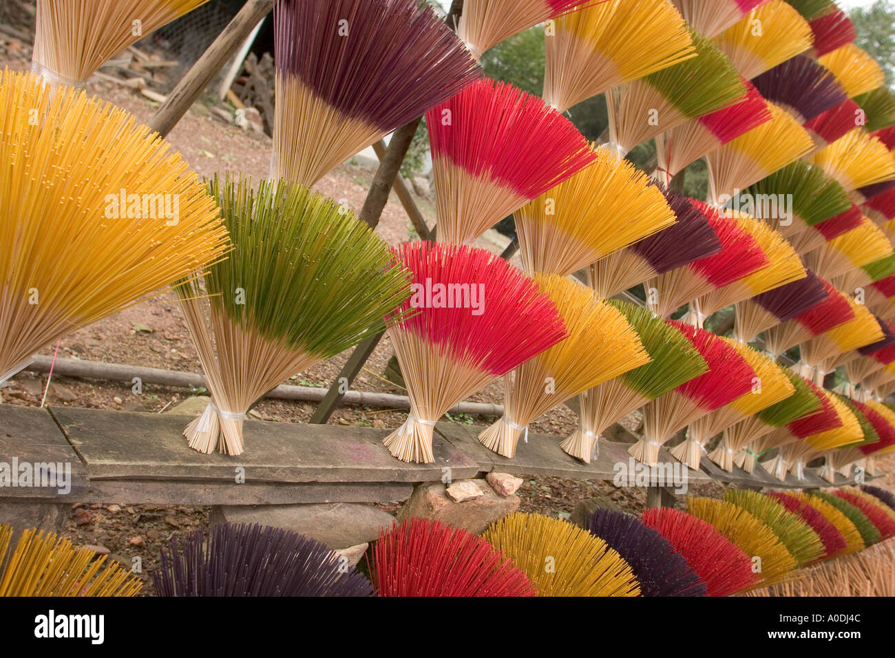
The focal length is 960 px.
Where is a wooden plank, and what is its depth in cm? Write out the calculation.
Location: (259, 461)
Endpoints: (69, 440), (477, 464)
Apparent span = sqrt((477 - 69)**2 + (464 - 440)**2) = 409 px
Actual span ~ 62.0 cm
Distance from the camera = focal length * actual span / apparent span = 960 * 62.0 / 409 = 145.5 cm
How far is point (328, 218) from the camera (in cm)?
137.5
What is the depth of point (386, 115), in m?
1.514
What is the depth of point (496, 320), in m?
1.598
